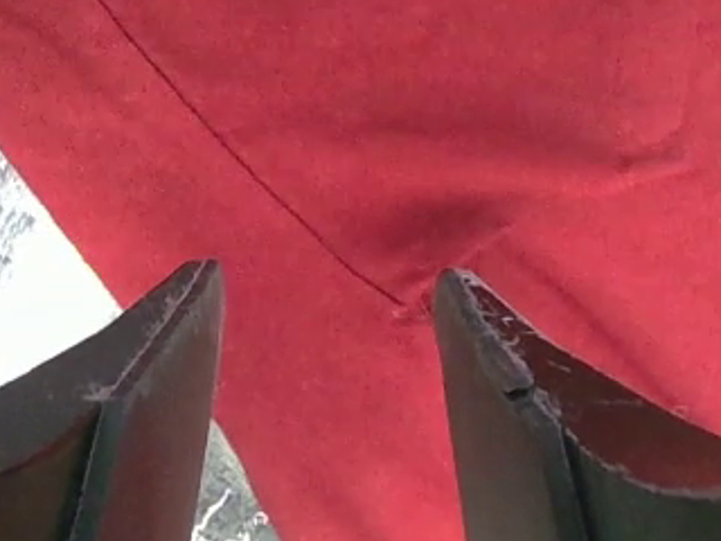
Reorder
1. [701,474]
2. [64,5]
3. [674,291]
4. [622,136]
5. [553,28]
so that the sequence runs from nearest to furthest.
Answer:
1. [701,474]
2. [64,5]
3. [553,28]
4. [622,136]
5. [674,291]

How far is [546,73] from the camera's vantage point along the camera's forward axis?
0.24 m

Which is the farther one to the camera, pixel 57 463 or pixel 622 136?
pixel 622 136

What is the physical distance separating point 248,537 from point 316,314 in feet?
0.30

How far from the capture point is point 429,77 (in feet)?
0.76

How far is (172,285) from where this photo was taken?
0.13 m

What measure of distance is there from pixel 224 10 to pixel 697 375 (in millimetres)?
209

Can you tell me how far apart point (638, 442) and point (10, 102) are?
0.571 feet

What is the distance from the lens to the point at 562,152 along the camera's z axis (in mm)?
253

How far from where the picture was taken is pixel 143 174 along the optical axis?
0.22 meters

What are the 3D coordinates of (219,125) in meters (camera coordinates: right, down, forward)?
(-0.036, -0.038, 0.223)

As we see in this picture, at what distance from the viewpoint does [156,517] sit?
107mm

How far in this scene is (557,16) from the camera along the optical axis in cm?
23.2

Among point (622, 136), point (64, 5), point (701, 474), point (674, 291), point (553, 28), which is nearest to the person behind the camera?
point (701, 474)

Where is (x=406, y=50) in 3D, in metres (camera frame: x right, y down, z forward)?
(0.012, -0.058, 0.225)

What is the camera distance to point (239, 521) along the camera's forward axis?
0.30m

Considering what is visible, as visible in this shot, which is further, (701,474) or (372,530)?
(372,530)

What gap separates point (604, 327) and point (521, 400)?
209mm

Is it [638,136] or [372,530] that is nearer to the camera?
[638,136]

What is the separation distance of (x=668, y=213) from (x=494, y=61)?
0.08 metres

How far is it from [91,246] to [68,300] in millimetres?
18

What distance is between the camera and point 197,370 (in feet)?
0.43

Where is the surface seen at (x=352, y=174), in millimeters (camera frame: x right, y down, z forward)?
(-2, -27, 240)
